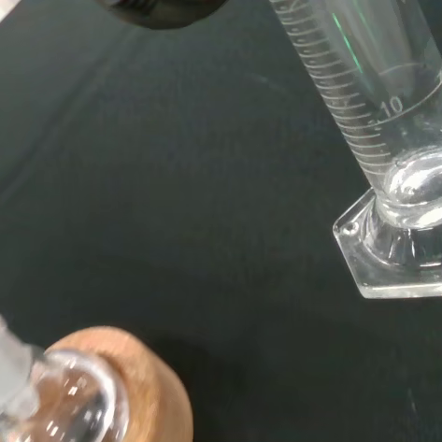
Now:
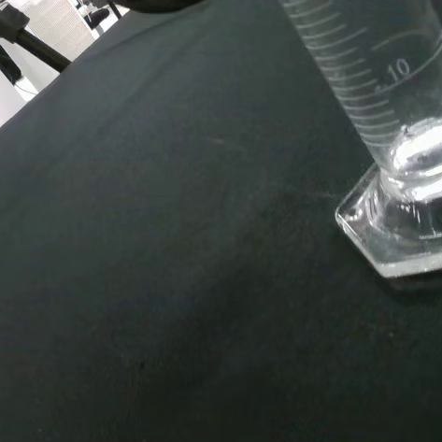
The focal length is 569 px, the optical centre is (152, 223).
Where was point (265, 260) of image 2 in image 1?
[323, 186]
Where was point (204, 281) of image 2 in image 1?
[277, 198]
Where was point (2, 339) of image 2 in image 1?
[108, 233]
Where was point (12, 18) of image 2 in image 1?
out of view
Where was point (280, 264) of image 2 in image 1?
[335, 190]
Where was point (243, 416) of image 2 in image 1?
[324, 285]
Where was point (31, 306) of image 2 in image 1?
[125, 208]
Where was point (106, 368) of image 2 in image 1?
[213, 256]
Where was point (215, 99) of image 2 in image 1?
[250, 35]
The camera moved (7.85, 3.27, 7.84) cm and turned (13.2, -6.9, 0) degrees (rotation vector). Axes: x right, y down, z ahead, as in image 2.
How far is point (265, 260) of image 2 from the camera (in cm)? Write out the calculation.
In image 1: (323, 186)
Lens distortion: small
With the camera's turn undone = (323, 186) rotated by (-13.2, 6.9, 0) degrees = (404, 320)
Parallax in x = 404 - 265 = 139 px
Pixels from centre = 404 - 152 = 252 px
Depth = (focal length * move right - pixels from centre * move ahead) / parallax = (569 * 7.85 - 252 * 7.84) / 139 = (4466.65 - 1975.68) / 139 = 2490.97 / 139 = 17.9 cm
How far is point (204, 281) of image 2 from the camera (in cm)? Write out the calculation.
In image 1: (277, 198)
Lens distortion: small
With the camera's turn undone = (277, 198) rotated by (-13.2, 6.9, 0) degrees = (354, 332)
Parallax in x = 354 - 204 = 150 px
Pixels from centre = 354 - 152 = 202 px
Depth = (focal length * move right - pixels from centre * move ahead) / parallax = (569 * 7.85 - 202 * 7.84) / 150 = (4466.65 - 1583.68) / 150 = 2882.97 / 150 = 19.2 cm
